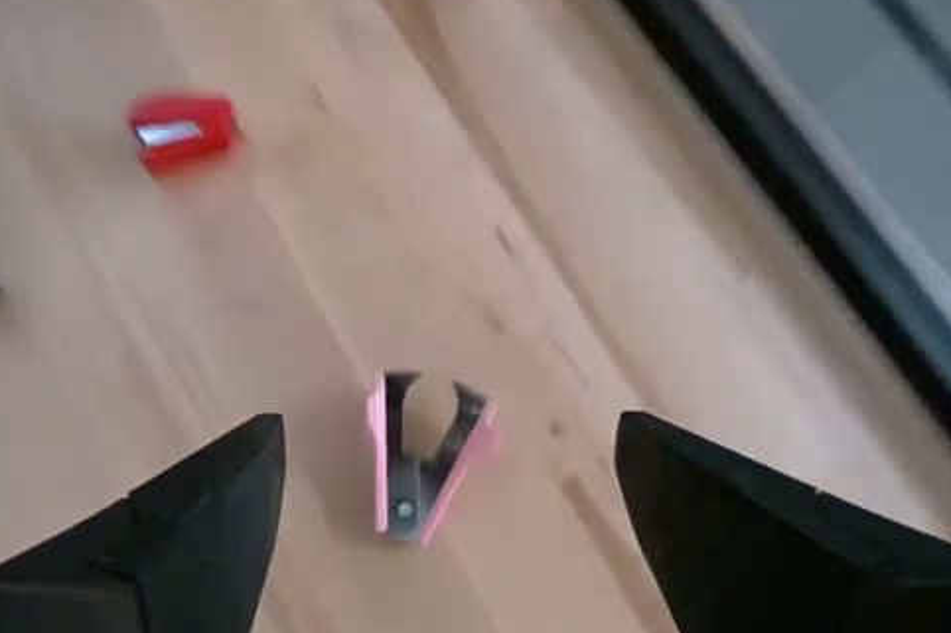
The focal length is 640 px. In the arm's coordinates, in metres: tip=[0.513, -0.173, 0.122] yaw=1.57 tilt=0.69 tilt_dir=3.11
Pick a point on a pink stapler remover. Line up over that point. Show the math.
Pink stapler remover: at (427, 452)
Spot straight below the gripper: (420, 492)
Error right in the image ≈ 0.003 m
Error up in the image ≈ 0.014 m
Image right, in the arm's axes = (cos(yaw), sin(yaw)) = (cos(1.57), sin(1.57)) = (0.001, 1.000)
Image up, in the arm's axes = (-sin(yaw), cos(yaw)) = (-1.000, 0.001)
Move = error right × image right + error up × image up = 0.003 × (0.001, 1.000) + 0.014 × (-1.000, 0.001) = (-0.014, 0.003) m
New position = tip + move = (0.513, -0.173) + (-0.014, 0.003) = (0.499, -0.170) m
Distance to move = √((-0.014)² + 0.003²) = 0.014 m
Already lined up (within 0.02 m)? 0.014 < 0.02, so yes
